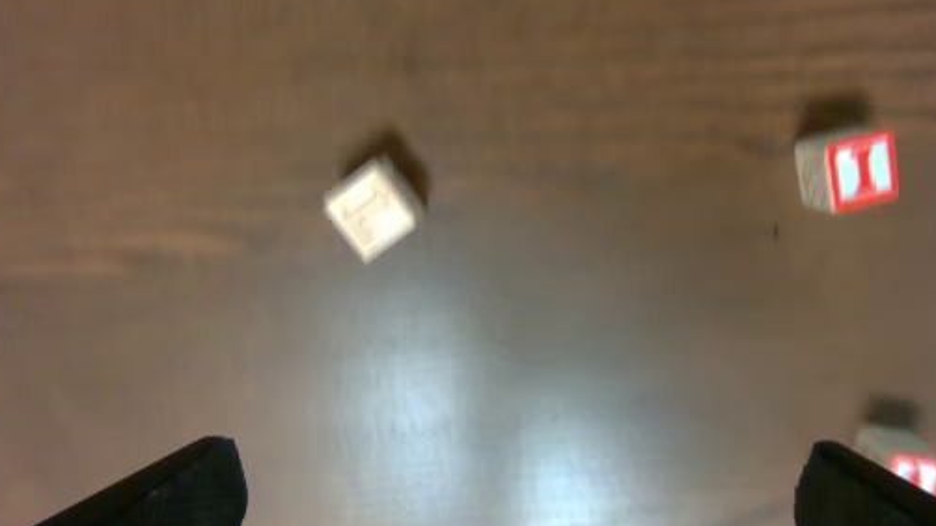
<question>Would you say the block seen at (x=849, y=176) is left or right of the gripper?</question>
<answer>right</answer>
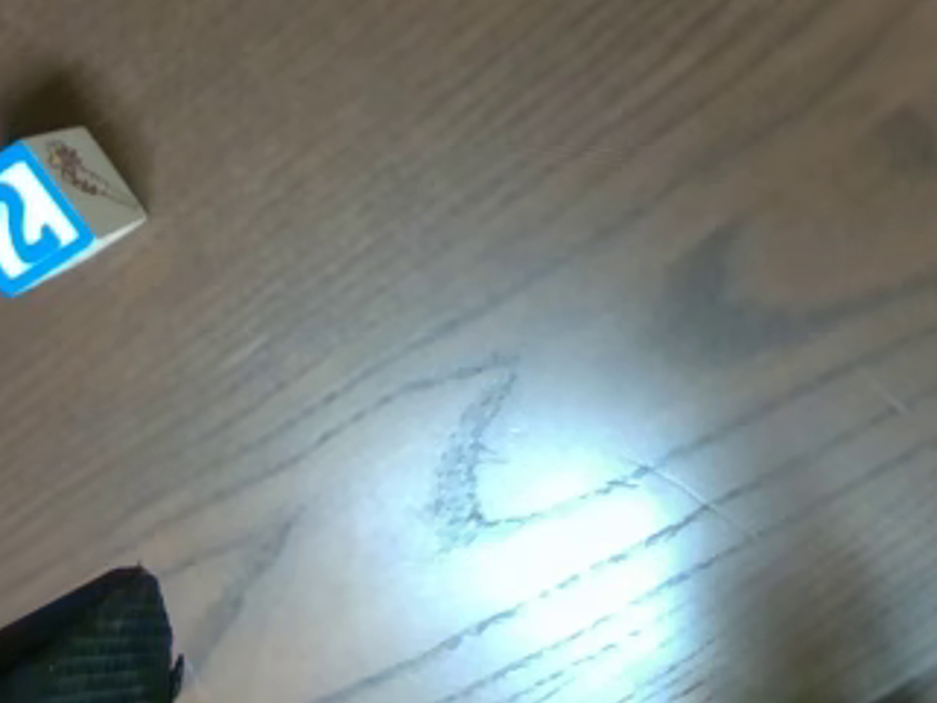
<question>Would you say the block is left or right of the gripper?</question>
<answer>left</answer>
